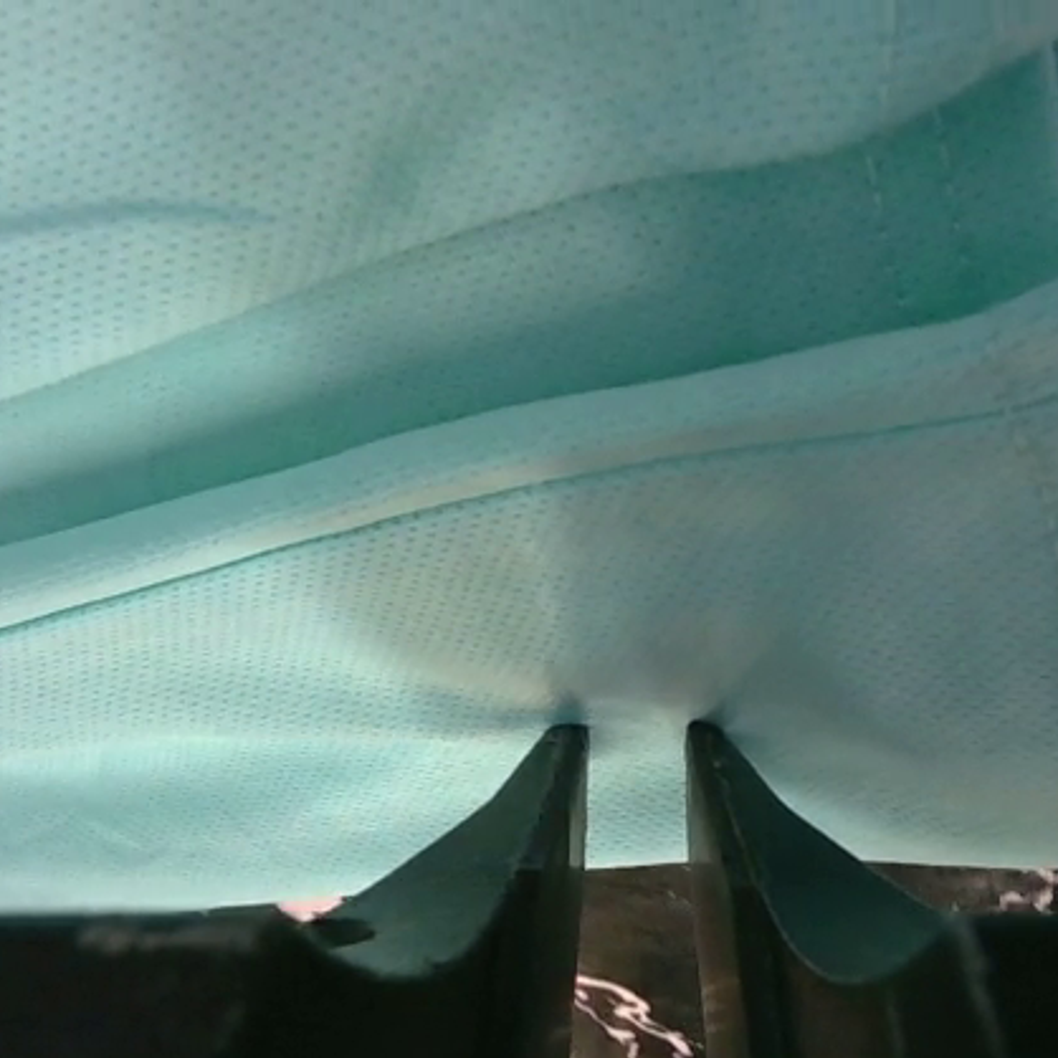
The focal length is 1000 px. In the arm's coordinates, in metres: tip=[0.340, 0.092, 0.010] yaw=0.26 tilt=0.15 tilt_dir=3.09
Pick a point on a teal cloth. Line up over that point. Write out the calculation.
Teal cloth: pixel (350, 393)
Where the gripper would land: (633, 747)
Gap right in the picture ≈ -0.029 m
Gap up in the picture ≈ 0.062 m
Picture right, in the arm's axes = (cos(yaw), sin(yaw)) = (cos(0.26), sin(0.26)) = (0.966, 0.257)
Picture up, in the arm's axes = (-sin(yaw), cos(yaw)) = (-0.257, 0.966)
Move = gap right · picture right + gap up · picture up = -0.029 · (0.966, 0.257) + 0.062 · (-0.257, 0.966) = (-0.044, 0.052) m
Target = tip + move = (0.340, 0.092) + (-0.044, 0.052) = (0.296, 0.144) m
Length of the move = √((-0.044)² + 0.052²) = 0.068 m
Already lined up (within 0.02 m)? 0.068 ≥ 0.02, so no
